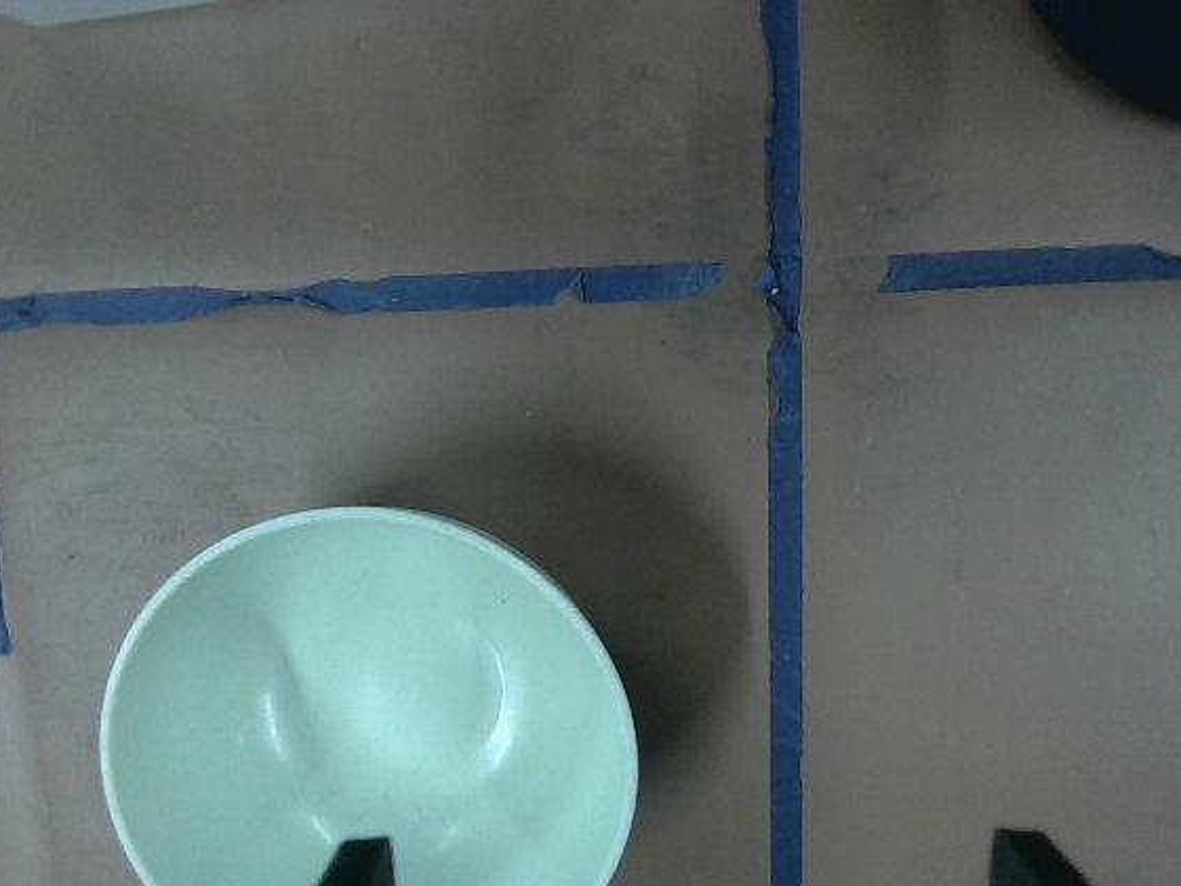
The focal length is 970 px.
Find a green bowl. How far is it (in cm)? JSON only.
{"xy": [350, 672], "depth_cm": 29.0}
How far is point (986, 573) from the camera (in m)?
0.29
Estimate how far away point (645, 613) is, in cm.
29.0
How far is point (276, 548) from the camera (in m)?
0.25
